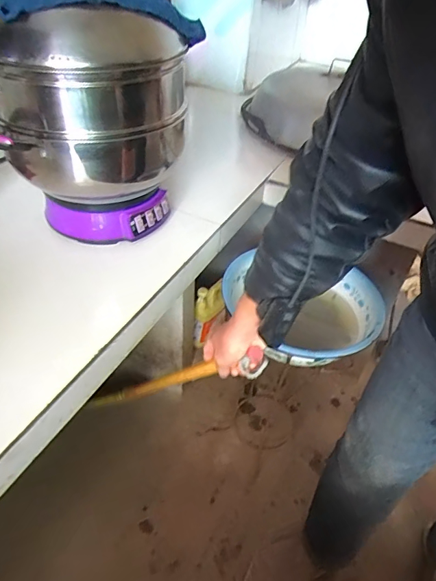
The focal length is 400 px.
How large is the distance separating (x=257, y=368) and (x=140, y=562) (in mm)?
726

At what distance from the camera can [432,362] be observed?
0.537m

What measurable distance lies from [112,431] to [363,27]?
234.7cm

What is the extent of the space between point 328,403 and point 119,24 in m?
1.201

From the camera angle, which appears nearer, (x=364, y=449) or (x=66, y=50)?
(x=66, y=50)

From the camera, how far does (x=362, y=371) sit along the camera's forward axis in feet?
4.616

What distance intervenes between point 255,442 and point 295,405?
0.625ft

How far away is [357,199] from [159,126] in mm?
382

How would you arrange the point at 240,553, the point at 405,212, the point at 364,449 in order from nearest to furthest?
the point at 405,212 < the point at 364,449 < the point at 240,553

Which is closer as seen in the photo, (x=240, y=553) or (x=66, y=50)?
(x=66, y=50)

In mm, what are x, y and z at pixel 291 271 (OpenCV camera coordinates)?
(89, -23, 489)

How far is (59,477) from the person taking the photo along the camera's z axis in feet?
3.692

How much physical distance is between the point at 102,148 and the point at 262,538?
99.5 cm

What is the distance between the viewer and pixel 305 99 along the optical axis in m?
1.274

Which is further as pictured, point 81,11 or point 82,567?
point 82,567

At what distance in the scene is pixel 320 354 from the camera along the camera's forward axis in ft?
2.518

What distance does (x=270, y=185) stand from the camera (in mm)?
1029

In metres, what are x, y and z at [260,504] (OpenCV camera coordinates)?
(0.117, 0.582, 1.102)

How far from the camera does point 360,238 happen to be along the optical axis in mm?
448

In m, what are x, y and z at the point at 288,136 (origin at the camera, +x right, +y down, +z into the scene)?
(0.214, -0.465, 1.199)

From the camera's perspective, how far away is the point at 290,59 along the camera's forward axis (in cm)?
183.7

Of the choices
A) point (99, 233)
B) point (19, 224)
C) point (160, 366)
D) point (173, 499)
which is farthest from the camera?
point (160, 366)

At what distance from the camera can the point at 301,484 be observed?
113.8 centimetres
